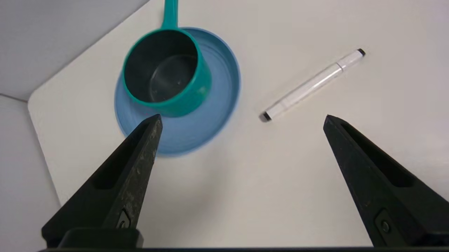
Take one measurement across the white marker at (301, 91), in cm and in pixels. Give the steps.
Actual size ≈ 16.2 cm
Opposite edges: (261, 119), (363, 51)
Size in pixels = sqrt((363 - 261)^2 + (119 - 51)^2) = 123 px
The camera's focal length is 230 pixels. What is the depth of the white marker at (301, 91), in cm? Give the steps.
Depth = focal length * actual size / size in pixels = 230 * 16.2 / 123 = 30.3 cm
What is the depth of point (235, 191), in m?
0.30
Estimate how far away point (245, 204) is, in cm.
29.9
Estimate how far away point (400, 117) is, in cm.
27.3
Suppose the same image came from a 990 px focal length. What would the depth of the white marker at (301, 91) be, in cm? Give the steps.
Depth = focal length * actual size / size in pixels = 990 * 16.2 / 123 = 130.4 cm
